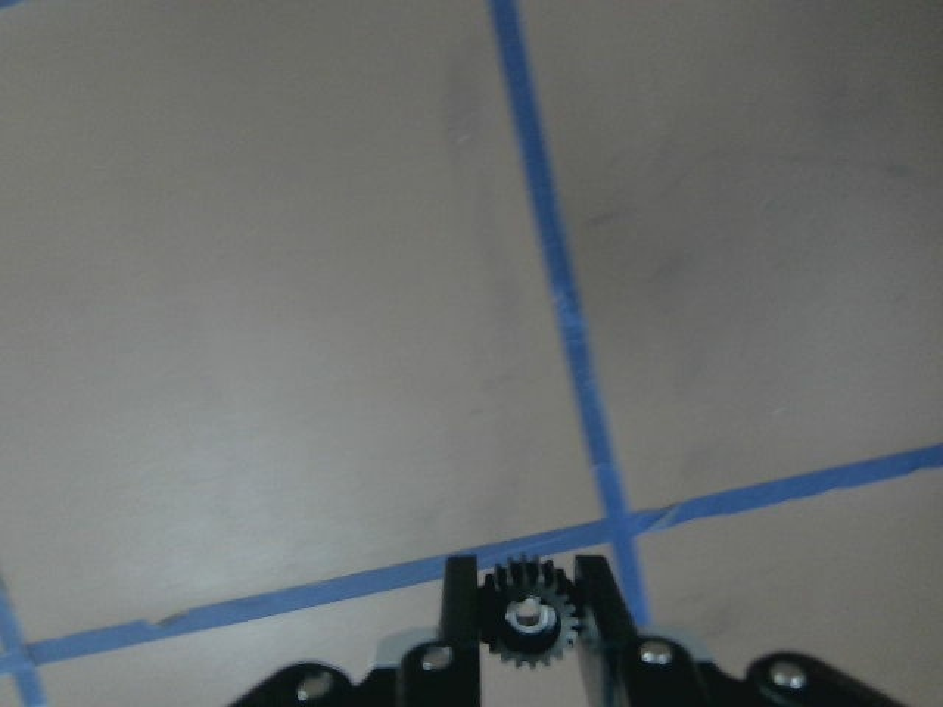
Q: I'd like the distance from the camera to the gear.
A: approx. 5.5 inches
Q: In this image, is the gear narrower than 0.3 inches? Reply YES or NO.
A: NO
